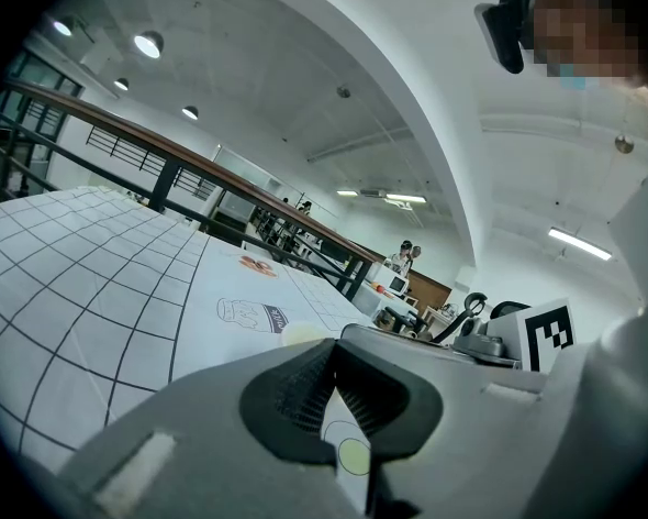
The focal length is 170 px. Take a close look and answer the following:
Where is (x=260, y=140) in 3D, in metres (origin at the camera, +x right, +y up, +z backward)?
(-1.551, 2.889, -3.402)

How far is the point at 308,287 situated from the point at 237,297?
29.5 centimetres

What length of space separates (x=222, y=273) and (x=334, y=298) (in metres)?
0.390

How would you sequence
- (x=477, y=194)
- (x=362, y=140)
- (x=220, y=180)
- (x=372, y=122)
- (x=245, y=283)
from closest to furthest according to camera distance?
(x=245, y=283), (x=220, y=180), (x=477, y=194), (x=372, y=122), (x=362, y=140)

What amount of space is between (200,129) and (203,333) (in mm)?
4819

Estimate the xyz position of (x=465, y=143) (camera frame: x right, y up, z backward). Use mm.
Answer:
(1358, 1139, -1101)

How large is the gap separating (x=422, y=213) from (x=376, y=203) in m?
1.301

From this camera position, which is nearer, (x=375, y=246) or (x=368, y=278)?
(x=368, y=278)

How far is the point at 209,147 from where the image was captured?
118.07 inches

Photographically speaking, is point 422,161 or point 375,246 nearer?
point 422,161

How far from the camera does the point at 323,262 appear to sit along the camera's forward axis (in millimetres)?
1646

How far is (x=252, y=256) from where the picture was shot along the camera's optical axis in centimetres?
55.1

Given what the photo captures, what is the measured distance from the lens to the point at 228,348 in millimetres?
182

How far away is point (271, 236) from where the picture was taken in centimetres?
300.5

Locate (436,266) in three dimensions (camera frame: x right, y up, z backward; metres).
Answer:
(2.520, -0.159, -3.269)

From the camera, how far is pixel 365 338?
0.366 feet

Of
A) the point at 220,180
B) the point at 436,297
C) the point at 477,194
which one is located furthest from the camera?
the point at 436,297

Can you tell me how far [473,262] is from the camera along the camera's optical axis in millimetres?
2495

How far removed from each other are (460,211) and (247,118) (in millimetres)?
4638

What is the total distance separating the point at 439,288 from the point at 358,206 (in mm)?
3143

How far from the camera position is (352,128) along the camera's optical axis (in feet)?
8.001

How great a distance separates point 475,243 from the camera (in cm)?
206.1
